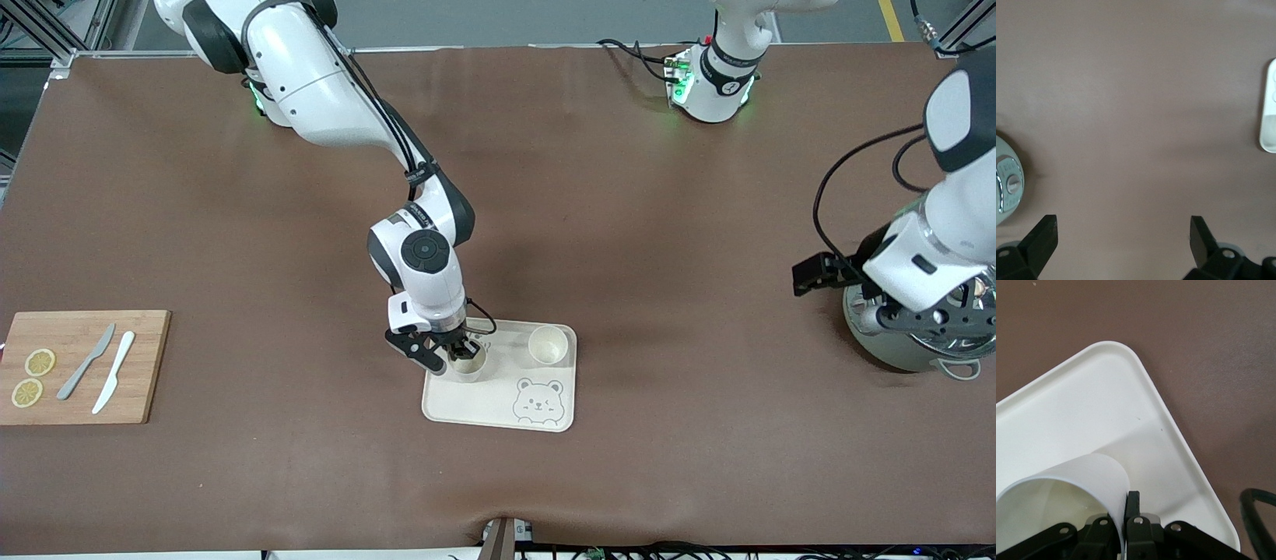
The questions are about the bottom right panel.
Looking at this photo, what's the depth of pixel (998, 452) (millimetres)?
Looks like 215 millimetres.

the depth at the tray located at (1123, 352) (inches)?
Maybe 7.8 inches.

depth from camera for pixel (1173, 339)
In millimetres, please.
Approximately 199 millimetres.

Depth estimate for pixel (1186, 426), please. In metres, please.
I'd estimate 0.192 metres.

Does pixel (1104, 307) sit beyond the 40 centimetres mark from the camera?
No.

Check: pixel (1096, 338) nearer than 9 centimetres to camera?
No.

